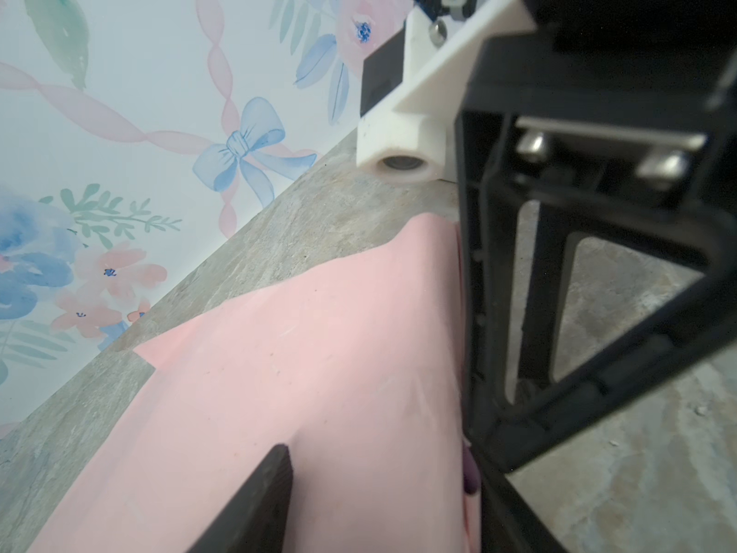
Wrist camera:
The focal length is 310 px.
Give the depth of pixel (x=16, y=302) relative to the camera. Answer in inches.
15.9 inches.

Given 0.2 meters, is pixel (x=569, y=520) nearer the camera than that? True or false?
True.

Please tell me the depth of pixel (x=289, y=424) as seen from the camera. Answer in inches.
4.0 inches.

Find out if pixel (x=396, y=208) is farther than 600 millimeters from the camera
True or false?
False.

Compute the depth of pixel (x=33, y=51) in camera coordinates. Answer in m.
0.341 meters.

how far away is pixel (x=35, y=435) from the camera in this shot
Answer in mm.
385 millimeters.

